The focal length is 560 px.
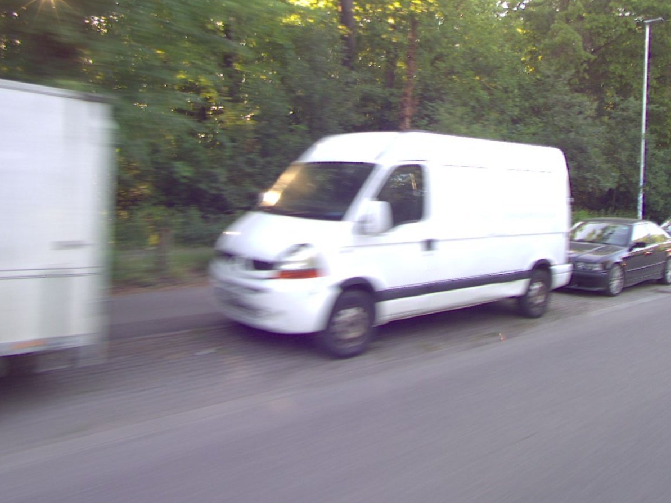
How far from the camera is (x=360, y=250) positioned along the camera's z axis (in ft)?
19.2

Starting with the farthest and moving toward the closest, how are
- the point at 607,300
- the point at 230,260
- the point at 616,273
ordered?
1. the point at 616,273
2. the point at 607,300
3. the point at 230,260

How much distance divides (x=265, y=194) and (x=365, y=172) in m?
1.69

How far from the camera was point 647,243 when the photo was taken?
10.8 m

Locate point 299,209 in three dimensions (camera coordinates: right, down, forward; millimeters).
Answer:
(-399, -453, 6167)

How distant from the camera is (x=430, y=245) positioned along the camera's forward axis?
21.3 ft

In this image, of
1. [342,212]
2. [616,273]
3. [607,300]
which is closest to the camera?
[342,212]

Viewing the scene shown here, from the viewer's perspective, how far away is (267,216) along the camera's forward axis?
6.38 m

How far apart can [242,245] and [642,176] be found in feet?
67.8

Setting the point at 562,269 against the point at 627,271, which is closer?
the point at 562,269

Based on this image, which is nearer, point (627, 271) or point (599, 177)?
point (627, 271)

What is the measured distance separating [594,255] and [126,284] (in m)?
7.99

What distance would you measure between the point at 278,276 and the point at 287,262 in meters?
0.17

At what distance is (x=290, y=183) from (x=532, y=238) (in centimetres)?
350

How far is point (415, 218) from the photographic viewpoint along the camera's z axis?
20.5 feet

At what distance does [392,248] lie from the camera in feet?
20.1

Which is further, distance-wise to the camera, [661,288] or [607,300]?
[661,288]

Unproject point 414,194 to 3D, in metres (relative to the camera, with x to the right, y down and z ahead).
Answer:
(0.93, -0.65, 6.55)

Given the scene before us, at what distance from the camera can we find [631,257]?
1047cm

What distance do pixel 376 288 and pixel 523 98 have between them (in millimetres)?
24794

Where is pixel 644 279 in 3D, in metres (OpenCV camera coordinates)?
(6.02, 0.53, 10.89)

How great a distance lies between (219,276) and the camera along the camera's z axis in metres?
6.39

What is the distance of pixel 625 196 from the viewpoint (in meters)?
25.5
